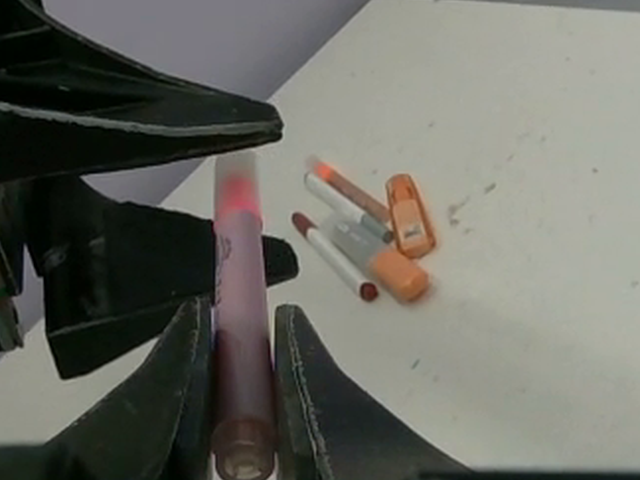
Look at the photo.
Comparing the pale-barrelled pen at (240,289) with point (155,78), the object at greater depth is point (155,78).
Comparing point (93,64) with point (409,247), the object at greater depth is point (409,247).
Comparing point (405,334) with point (155,8), the object at greater depth is point (155,8).
Comparing point (291,362) with point (384,360), the object at greater depth is point (384,360).
The actual distance between point (155,78) and the pale-barrelled pen at (240,289) is close to 9 centimeters.
